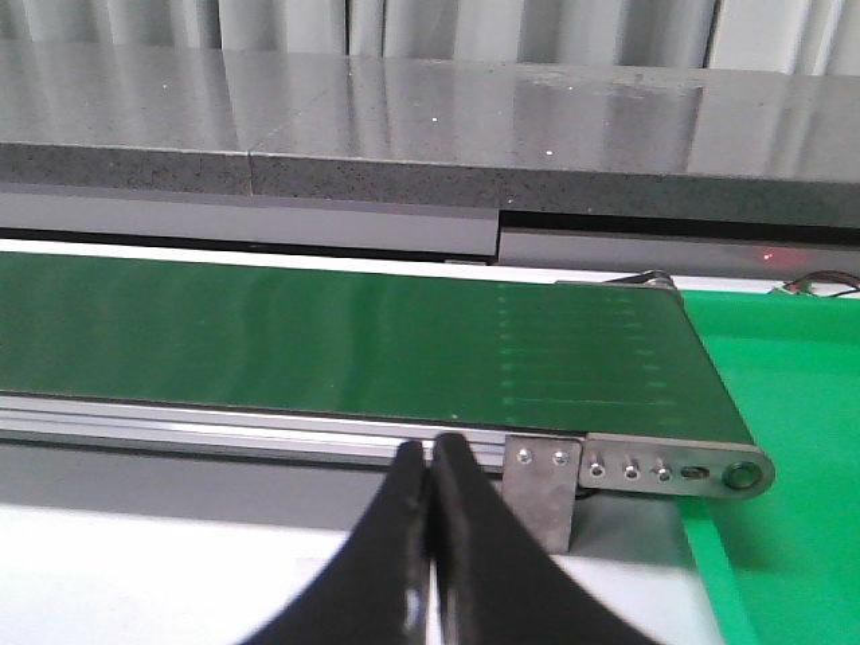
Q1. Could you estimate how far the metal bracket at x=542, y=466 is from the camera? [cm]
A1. 29.2

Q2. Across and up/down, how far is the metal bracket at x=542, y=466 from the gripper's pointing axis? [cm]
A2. right 4.9, then down 9.7

